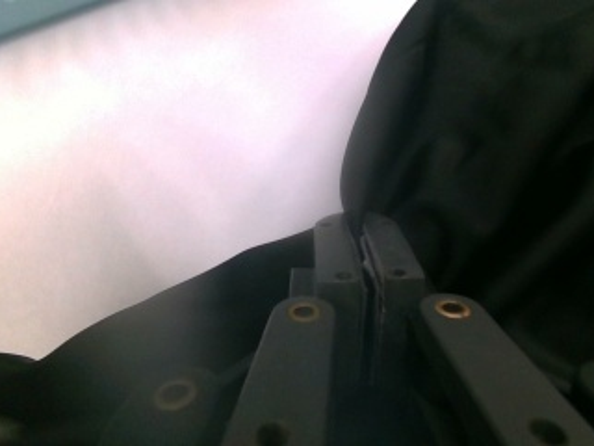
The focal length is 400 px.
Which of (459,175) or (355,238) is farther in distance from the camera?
(459,175)

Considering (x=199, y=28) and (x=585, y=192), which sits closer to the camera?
(x=585, y=192)

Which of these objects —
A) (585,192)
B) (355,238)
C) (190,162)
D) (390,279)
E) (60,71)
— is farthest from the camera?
(60,71)

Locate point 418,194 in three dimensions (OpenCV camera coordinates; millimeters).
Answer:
(42, -10, 137)

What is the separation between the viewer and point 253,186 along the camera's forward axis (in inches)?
6.28

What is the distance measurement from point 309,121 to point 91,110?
10.0 cm

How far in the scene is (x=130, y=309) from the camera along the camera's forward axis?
12.2 centimetres

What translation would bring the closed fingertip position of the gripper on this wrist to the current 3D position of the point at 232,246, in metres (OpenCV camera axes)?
(-0.036, 0.001, 0.027)

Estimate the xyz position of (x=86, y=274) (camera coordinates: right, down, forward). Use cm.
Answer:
(-7.4, 1.8, 14.5)

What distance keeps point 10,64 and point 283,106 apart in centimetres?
14.6

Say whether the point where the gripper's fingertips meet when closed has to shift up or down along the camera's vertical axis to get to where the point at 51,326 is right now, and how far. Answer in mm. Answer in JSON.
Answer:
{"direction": "down", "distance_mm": 27}

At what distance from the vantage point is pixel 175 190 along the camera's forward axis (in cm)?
16.1

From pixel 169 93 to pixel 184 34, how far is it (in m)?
0.046

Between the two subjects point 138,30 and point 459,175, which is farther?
point 138,30

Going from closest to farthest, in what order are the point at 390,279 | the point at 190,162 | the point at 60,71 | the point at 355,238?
the point at 390,279, the point at 355,238, the point at 190,162, the point at 60,71

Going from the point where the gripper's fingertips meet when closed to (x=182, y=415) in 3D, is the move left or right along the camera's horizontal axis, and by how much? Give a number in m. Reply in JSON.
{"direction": "left", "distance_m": 0.029}

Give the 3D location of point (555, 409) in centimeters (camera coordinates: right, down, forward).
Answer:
(3.1, 2.3, 4.7)

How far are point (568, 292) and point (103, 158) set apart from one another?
0.179m

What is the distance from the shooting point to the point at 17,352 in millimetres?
113

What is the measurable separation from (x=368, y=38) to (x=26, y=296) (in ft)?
0.610

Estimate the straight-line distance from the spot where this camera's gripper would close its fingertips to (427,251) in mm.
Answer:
29

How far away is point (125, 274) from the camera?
143 mm

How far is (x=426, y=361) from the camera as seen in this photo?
70 mm

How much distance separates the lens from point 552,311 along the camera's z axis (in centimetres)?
11.9

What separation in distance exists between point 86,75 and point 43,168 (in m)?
0.058

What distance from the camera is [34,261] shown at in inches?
5.86

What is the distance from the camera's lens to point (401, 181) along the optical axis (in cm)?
14.1
